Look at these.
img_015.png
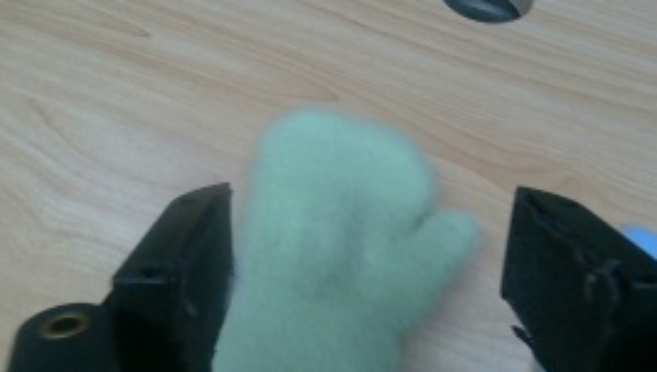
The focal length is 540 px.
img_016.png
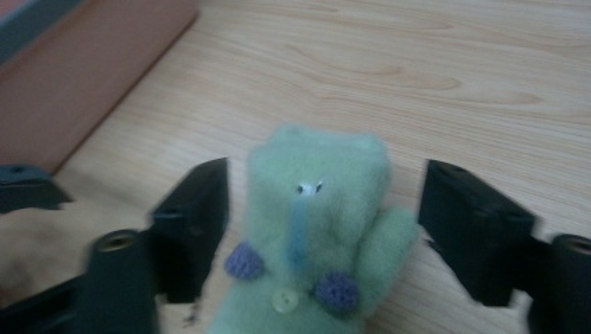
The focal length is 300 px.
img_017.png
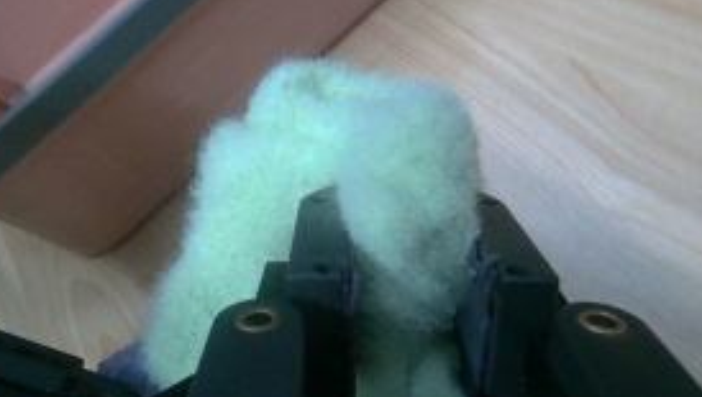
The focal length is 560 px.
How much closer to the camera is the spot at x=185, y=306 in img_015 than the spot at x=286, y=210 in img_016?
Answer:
0.060 meters
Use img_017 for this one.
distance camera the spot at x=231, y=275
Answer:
0.090 meters
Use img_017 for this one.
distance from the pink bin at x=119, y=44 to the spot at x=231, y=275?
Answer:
0.148 meters
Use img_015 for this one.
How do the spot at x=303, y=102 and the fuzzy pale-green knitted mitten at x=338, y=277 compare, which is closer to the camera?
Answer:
the fuzzy pale-green knitted mitten at x=338, y=277
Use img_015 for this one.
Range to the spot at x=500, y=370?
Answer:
0.180 meters
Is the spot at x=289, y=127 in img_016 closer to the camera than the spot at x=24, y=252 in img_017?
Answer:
yep
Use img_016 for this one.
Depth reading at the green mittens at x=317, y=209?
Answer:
0.126 meters
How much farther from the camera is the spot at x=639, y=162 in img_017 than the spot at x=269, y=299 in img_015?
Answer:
0.029 meters
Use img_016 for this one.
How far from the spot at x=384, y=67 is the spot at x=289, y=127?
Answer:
0.114 meters
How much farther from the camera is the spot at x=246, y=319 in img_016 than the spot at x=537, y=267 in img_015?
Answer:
0.036 meters
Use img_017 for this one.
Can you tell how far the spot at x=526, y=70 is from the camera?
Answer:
0.237 meters
